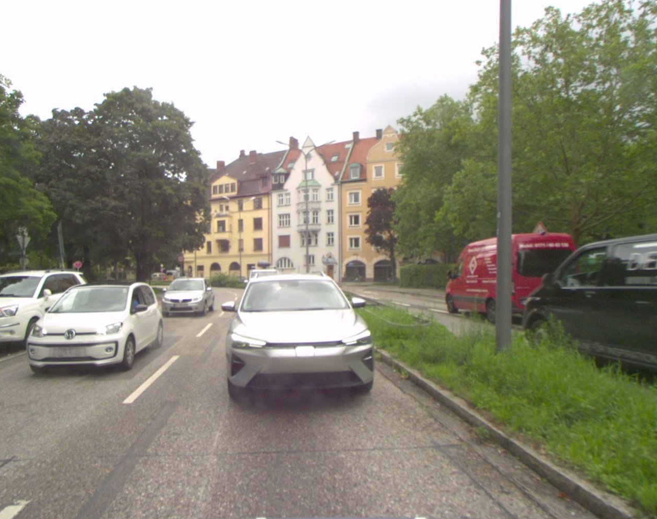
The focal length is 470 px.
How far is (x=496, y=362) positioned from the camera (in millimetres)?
5958

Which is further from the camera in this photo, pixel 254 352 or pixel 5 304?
pixel 5 304

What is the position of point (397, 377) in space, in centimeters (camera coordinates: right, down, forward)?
(95, 173, 706)

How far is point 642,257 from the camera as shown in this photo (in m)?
6.57

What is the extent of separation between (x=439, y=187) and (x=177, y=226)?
2087 cm

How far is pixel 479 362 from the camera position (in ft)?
19.3

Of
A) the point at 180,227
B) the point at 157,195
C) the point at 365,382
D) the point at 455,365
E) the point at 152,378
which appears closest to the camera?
the point at 365,382

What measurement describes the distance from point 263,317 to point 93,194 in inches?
1220

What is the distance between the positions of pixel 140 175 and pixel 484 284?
29.9 meters

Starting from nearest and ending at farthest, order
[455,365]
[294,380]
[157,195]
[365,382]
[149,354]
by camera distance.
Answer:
[294,380], [365,382], [455,365], [149,354], [157,195]

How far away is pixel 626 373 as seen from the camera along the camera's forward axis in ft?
21.4

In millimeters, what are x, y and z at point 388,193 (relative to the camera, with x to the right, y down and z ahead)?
(7378, -8891, 66452)

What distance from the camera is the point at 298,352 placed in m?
5.16

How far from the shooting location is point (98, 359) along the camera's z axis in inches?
264

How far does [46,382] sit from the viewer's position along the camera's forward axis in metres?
6.86

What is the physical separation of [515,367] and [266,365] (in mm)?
2918

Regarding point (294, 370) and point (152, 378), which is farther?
point (152, 378)

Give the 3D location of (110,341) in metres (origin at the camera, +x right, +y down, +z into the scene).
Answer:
(-3.55, 1.32, 7.14)

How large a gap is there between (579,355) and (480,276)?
8.38 meters

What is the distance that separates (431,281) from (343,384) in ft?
111

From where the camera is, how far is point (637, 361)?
248 inches

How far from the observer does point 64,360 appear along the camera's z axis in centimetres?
663

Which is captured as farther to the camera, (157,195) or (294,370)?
(157,195)
